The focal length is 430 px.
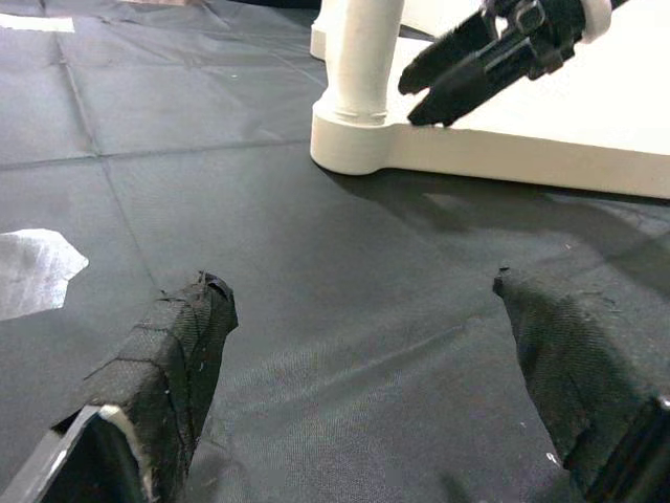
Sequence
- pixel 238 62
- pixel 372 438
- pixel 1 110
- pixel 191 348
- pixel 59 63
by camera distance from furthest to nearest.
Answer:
pixel 238 62, pixel 59 63, pixel 1 110, pixel 372 438, pixel 191 348

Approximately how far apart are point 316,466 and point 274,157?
0.216 m

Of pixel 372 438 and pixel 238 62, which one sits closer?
pixel 372 438

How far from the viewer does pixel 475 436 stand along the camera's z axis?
0.157 m

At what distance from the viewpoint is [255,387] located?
0.158 meters

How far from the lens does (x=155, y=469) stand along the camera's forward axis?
6.7cm

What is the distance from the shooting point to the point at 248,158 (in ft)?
0.965

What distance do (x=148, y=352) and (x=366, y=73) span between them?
242mm

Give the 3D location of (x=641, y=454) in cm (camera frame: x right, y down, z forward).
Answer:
(4.5, 3.0, 6.2)

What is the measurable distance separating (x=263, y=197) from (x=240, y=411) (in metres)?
0.142

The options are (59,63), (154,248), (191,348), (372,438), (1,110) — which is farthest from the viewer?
(59,63)

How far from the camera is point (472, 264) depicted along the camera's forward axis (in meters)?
0.241

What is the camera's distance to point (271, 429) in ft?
0.481

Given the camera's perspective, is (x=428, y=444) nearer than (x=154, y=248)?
Yes

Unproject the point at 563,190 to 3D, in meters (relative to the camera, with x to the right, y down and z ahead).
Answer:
(0.181, -0.048, 0.336)

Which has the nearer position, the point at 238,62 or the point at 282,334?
the point at 282,334

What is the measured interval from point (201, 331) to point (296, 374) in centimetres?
9.1

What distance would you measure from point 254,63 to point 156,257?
1.155ft

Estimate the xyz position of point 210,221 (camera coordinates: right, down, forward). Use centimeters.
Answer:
(-6.9, -1.6, 23.1)

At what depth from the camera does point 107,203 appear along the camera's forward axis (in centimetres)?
22.6

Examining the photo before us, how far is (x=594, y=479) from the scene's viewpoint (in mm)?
70

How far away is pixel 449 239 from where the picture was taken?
10.11 inches

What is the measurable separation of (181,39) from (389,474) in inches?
21.44
